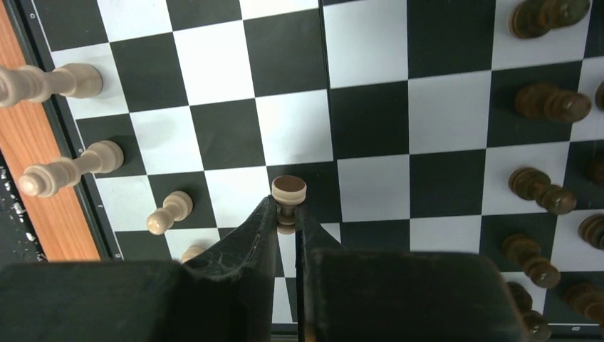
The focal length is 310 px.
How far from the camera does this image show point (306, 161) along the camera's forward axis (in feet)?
0.52

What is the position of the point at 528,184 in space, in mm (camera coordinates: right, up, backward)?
(105, -7, -138)

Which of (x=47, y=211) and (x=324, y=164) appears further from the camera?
(x=47, y=211)

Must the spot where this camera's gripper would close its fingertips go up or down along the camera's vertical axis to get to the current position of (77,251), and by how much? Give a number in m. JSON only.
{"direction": "down", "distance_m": 0.044}

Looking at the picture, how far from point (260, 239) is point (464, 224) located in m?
0.12

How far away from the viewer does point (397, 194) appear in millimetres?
158

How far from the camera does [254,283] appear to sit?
0.209 feet

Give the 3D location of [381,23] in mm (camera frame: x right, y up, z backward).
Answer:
(36, 64, -133)

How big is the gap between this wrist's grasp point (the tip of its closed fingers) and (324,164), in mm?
29

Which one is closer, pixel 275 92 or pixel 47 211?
pixel 275 92

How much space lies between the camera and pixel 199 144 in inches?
6.44

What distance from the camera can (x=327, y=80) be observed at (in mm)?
144

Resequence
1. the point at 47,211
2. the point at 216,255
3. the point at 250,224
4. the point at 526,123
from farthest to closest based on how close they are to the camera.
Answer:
the point at 47,211, the point at 526,123, the point at 250,224, the point at 216,255

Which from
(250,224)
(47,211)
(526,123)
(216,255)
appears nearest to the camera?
(216,255)

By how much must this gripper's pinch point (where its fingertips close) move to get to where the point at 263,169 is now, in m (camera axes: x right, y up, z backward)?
(-0.013, 0.018, -0.014)

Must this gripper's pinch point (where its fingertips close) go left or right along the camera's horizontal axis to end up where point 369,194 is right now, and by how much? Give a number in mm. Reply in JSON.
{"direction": "right", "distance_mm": 43}

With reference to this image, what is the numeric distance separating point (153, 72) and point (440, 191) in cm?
15.8

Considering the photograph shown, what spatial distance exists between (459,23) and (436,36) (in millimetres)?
10

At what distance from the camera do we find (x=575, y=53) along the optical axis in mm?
127

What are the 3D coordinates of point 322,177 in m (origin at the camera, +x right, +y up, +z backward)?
(0.012, -0.004, -0.160)

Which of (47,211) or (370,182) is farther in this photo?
(47,211)

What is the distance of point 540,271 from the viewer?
13.5cm

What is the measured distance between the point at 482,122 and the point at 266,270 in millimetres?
121

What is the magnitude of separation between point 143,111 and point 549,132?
0.654 feet

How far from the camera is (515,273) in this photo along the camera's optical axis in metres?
0.16

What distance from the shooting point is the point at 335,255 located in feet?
0.11
